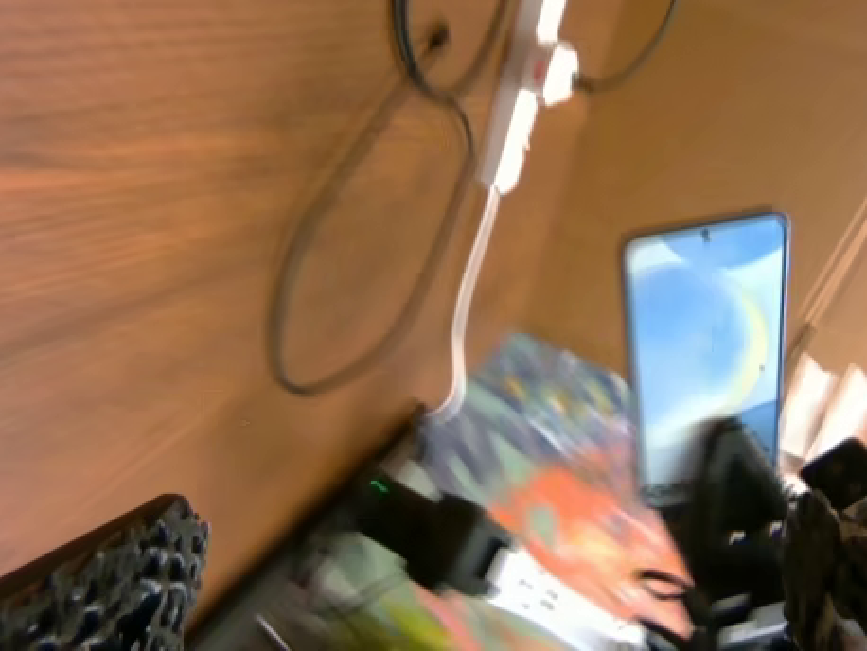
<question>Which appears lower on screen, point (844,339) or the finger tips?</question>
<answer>the finger tips</answer>
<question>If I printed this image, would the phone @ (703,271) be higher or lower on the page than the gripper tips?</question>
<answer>higher</answer>
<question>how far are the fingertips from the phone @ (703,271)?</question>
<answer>approximately 0.207 meters</answer>
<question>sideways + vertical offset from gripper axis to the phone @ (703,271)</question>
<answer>right: 0.090 meters, down: 0.033 meters</answer>
